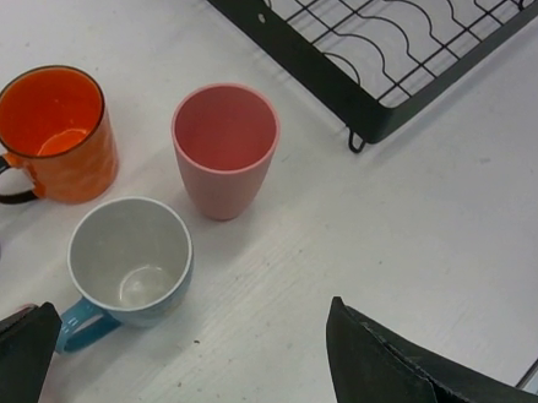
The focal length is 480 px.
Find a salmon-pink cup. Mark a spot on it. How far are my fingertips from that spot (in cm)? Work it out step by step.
Where the fingertips would meet: pixel (184, 342), depth ≈ 14.8 cm
Salmon-pink cup: pixel (226, 124), depth ≈ 38.9 cm
Ahead = object depth - fingertip depth = 38.9 - 14.8 = 24.1 cm
Right of the fingertips ≈ 2.0 cm
Down from the fingertips ≈ -13.8 cm
Distance = √(ahead² + right² + down²) = √(24.1² + 2.0² + (-13.8)²) = 27.8 cm
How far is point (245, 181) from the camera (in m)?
0.350
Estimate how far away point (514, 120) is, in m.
0.468
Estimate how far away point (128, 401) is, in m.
0.377
